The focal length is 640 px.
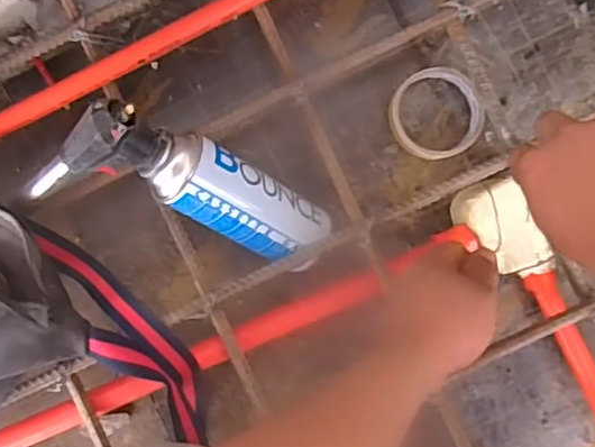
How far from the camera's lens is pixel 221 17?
0.569 metres

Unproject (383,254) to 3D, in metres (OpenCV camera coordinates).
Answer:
(0.083, 0.030, 0.660)

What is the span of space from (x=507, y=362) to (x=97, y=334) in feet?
1.330

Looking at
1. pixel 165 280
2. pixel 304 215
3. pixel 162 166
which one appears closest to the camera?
pixel 162 166

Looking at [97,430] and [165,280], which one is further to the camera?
[165,280]

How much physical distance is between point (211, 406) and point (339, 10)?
42.5cm

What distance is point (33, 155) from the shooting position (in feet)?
2.095

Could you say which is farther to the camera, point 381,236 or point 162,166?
point 381,236

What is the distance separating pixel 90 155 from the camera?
498mm

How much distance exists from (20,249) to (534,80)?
518mm

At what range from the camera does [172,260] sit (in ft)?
2.149

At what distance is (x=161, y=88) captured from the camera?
2.118 ft

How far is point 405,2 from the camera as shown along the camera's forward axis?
66.5 cm

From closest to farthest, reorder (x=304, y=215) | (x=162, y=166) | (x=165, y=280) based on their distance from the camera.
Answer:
(x=162, y=166)
(x=304, y=215)
(x=165, y=280)

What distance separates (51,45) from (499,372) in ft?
1.883

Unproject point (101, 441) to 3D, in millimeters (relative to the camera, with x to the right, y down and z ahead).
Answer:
(-186, 206, 591)

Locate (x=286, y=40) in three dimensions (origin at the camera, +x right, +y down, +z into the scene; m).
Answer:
(-0.012, -0.189, 0.660)

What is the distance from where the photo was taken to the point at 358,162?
0.657 metres

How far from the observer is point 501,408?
0.676 m

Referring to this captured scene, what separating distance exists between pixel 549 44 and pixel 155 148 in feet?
1.358

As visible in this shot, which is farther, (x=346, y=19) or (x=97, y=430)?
(x=346, y=19)

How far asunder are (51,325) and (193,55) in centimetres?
31.1

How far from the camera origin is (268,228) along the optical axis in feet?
1.864
